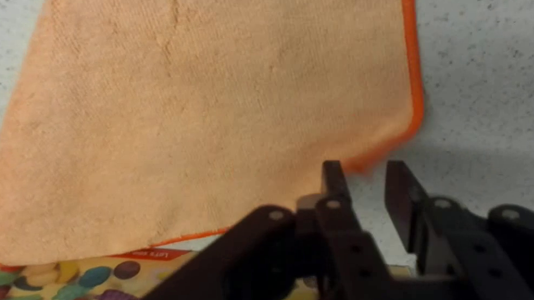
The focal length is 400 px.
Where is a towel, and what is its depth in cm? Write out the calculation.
Location: (219, 71)
Edges: (9, 103), (420, 103)
Apparent size = 420 - 9 = 411 px
True size: about 22.8 cm
Distance = focal length * true size / apparent size = 400 * 22.8 / 411 = 22.2 cm
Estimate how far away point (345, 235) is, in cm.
10.3
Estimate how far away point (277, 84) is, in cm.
21.8
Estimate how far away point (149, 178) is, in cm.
24.5
